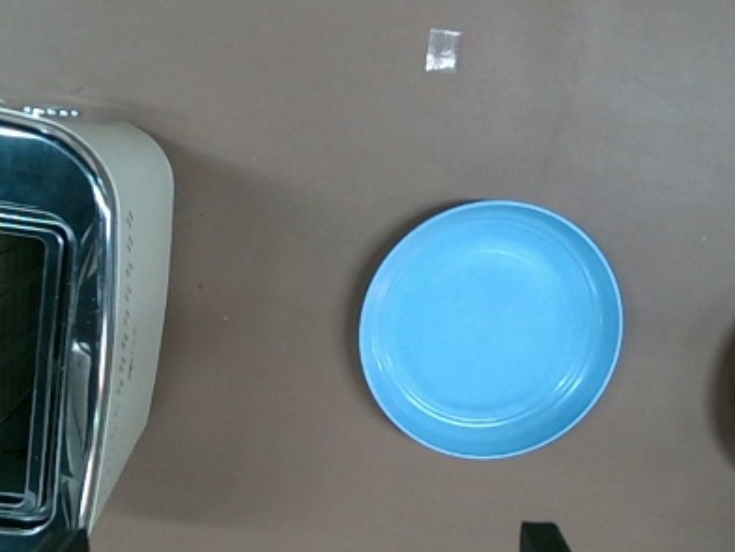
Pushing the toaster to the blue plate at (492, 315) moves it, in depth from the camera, farther
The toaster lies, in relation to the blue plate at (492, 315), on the left side of it in the image.
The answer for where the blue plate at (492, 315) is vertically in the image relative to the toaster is down.
